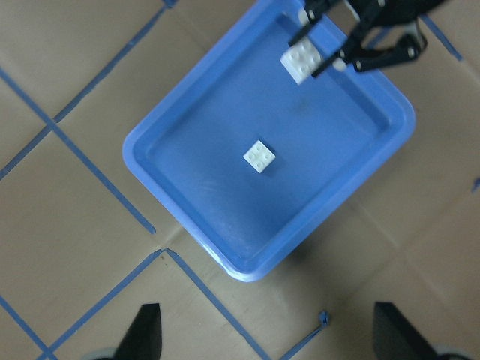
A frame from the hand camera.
**How much lateral travel brings the tool tip in line with the shallow blue plastic tray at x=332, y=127? Answer in a sentence.**
The left-right offset of the shallow blue plastic tray with respect to the end effector is 4.5 inches to the right.

**How far is it, along the gripper's heading, from the fingertips to the shallow blue plastic tray? Answer in a sentence.**
Measured along the approach axis, the fingertips are short of the shallow blue plastic tray by 13.6 inches.

